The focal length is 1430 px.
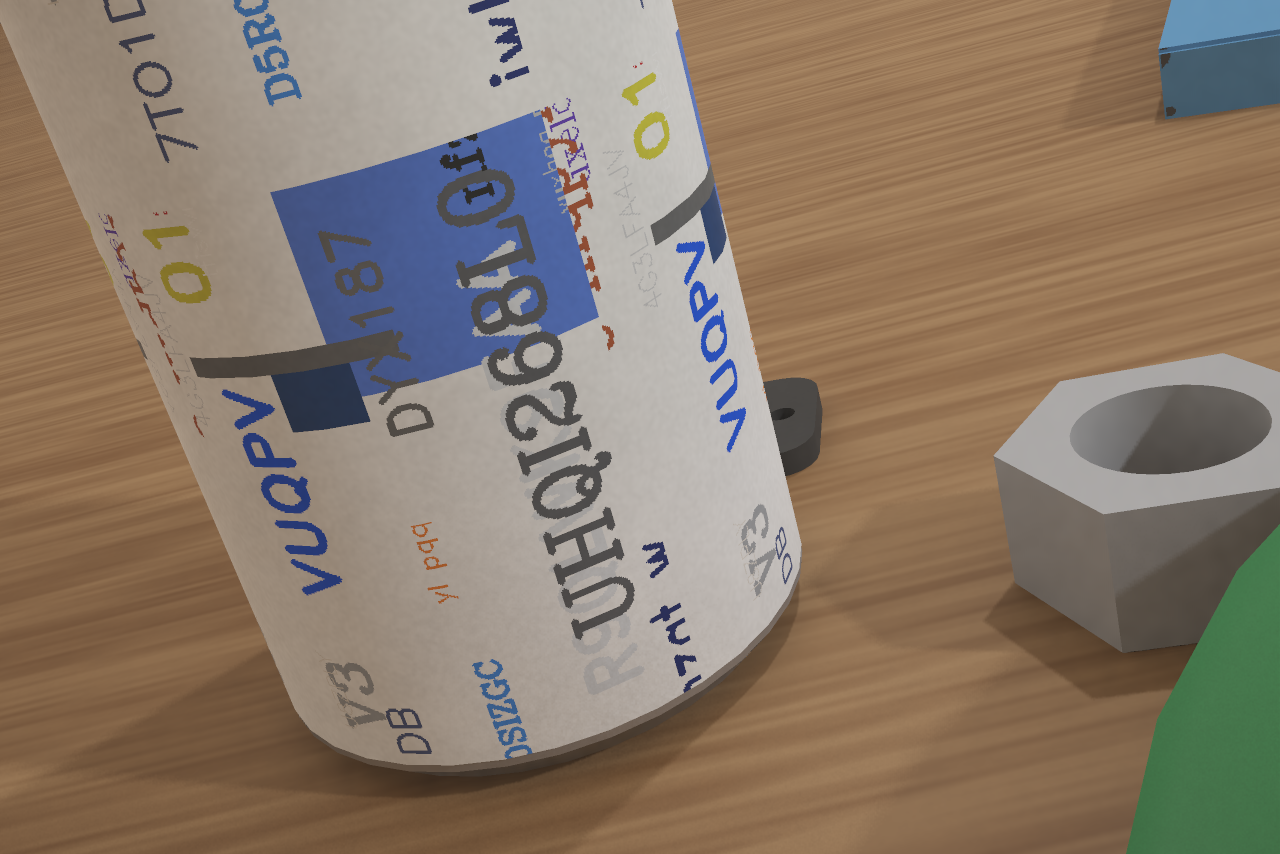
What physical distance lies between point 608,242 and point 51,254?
1.317ft

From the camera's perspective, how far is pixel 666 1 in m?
0.145

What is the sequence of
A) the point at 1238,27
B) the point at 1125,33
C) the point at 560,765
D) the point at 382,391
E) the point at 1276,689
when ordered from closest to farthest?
the point at 1276,689 → the point at 382,391 → the point at 560,765 → the point at 1238,27 → the point at 1125,33

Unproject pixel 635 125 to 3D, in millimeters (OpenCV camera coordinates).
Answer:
(0, -29, 137)

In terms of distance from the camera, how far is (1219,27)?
1.000 feet

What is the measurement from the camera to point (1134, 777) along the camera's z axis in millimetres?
132

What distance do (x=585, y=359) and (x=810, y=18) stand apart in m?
0.416

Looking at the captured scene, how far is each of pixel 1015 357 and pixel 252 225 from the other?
13.0cm

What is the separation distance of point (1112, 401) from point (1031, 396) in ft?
0.142

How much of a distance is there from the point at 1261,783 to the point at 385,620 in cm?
8.3

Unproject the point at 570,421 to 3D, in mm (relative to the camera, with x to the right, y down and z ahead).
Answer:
(-7, -1, 138)

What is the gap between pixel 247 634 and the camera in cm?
20.1

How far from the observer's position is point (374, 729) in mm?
154

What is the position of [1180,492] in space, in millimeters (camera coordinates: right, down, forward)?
(53, 6, 141)

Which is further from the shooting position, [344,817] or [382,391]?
[344,817]

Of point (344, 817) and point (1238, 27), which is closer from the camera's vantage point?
point (344, 817)

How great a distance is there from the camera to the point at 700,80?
0.471 m

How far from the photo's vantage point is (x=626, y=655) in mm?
148

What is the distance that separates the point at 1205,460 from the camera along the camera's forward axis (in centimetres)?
16.4

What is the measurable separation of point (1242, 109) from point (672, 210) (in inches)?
8.07

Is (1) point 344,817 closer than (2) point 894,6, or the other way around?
(1) point 344,817

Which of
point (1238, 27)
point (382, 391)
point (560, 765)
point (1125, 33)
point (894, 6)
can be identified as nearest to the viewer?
point (382, 391)

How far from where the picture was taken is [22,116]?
916 mm
